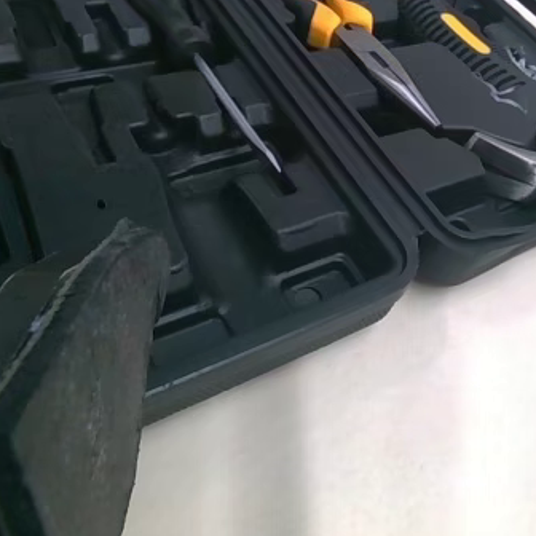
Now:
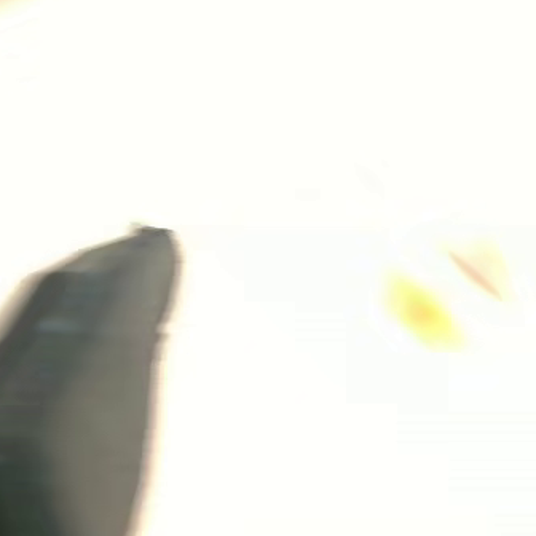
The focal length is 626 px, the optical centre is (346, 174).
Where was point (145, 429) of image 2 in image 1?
on the gripper
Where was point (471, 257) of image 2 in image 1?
out of view
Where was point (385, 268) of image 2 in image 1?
out of view
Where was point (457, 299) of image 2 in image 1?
out of view
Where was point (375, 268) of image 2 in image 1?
out of view
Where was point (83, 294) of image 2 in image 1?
on the gripper
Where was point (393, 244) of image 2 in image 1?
out of view
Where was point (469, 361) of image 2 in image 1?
out of view
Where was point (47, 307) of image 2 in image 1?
on the gripper
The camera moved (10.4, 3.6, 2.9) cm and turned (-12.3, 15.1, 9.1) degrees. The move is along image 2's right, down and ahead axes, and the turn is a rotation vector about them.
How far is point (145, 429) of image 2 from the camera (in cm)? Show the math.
Same point in image 1: it moves with the camera, so can't triangulate
Estimated depth ≈ 8.0 cm
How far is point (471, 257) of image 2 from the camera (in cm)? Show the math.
Same point in image 1: out of view, so can't triangulate
Estimated depth ≈ 19.9 cm
